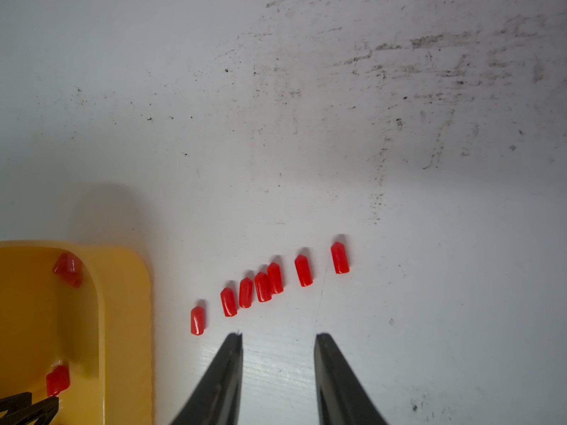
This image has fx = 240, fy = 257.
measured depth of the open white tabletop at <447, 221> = 7.6in.
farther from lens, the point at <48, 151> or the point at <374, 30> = The point at <48, 151>.
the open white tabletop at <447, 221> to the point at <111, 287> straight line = 10.7in.
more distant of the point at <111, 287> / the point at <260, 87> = The point at <260, 87>.
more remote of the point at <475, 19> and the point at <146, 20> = The point at <146, 20>.
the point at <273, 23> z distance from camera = 8.8in.
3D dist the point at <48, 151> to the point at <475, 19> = 17.5in.
